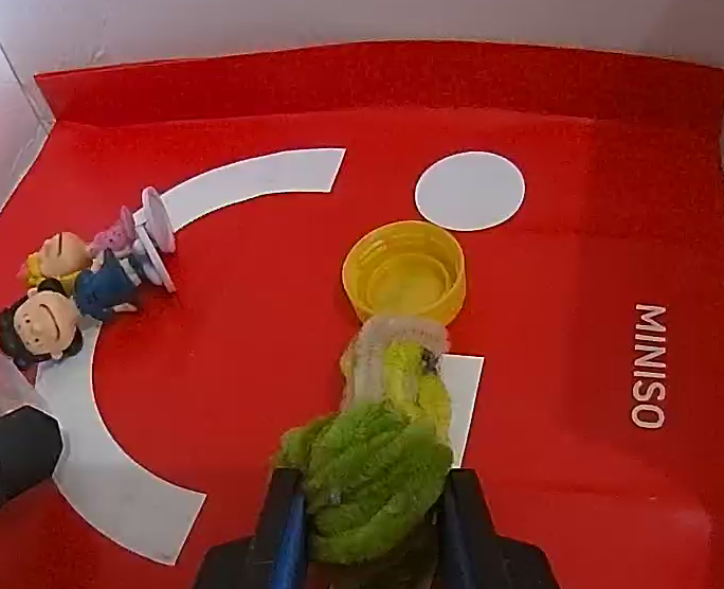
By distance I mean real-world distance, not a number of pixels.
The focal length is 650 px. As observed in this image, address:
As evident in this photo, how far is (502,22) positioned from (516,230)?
0.063 meters

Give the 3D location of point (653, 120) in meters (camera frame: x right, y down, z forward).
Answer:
(0.089, -0.054, 0.181)

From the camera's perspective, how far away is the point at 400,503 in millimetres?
105

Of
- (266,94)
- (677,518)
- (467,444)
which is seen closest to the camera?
(677,518)

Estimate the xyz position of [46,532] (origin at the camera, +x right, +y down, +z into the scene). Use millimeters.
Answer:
(-78, 57, 139)

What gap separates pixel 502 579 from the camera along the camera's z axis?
0.082 meters

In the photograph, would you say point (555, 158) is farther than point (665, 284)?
Yes

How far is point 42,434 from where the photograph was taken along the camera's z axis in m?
0.139

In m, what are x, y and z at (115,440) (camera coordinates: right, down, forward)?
(-0.062, 0.036, 0.154)

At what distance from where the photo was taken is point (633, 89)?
17.7 cm

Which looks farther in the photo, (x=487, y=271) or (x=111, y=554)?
(x=487, y=271)

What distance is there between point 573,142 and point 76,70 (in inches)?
7.25

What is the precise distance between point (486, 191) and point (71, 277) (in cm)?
12.3

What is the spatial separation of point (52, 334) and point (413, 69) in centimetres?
13.3

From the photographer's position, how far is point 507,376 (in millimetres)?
147

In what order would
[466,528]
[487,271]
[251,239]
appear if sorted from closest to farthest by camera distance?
[466,528], [487,271], [251,239]

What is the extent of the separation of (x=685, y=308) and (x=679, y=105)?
0.224ft

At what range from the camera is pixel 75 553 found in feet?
0.441

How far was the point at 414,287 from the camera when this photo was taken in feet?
0.523

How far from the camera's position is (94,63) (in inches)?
8.85

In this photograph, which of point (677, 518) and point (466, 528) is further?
point (677, 518)

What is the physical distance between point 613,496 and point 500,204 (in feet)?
0.291

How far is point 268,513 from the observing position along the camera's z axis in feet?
0.327
